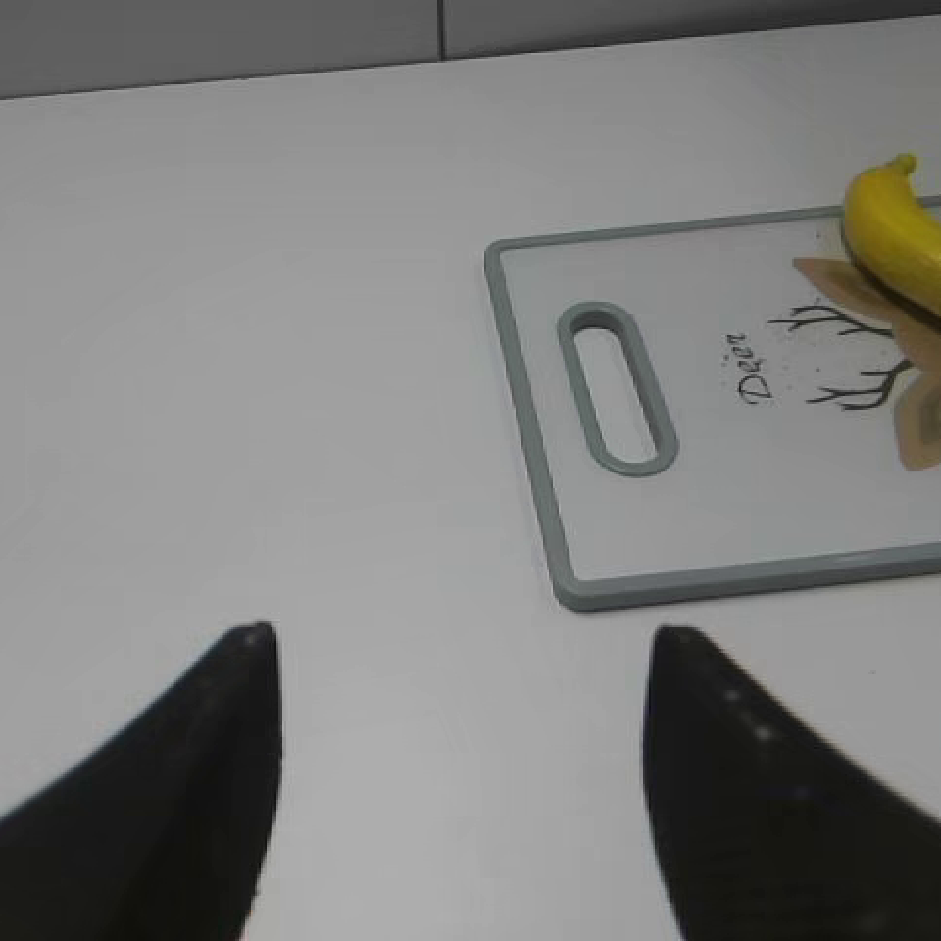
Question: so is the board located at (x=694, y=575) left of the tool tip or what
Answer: Nope

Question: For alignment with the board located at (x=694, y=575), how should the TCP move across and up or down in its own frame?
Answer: 0.097 meters right and 0.113 meters down

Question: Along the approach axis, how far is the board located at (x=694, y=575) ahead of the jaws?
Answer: 0.242 meters

